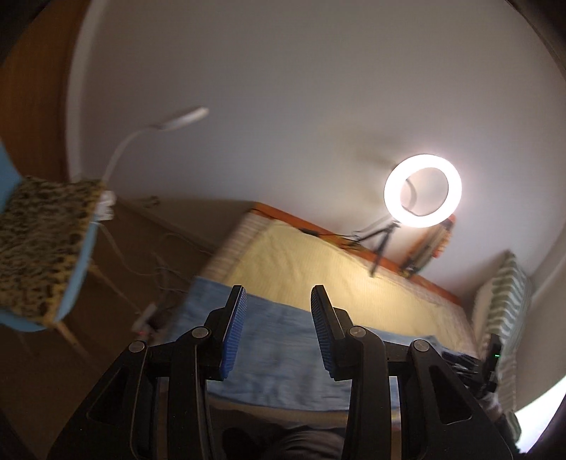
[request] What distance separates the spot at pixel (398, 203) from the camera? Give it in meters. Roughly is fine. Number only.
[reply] 0.61
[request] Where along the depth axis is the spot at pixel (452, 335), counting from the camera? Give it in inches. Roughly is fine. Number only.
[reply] 25
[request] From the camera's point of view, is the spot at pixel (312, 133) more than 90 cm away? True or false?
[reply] False.
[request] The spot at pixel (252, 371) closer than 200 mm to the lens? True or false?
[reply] False.
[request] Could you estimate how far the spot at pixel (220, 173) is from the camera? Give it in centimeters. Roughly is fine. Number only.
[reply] 77
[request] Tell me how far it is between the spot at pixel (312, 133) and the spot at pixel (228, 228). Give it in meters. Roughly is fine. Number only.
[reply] 0.53
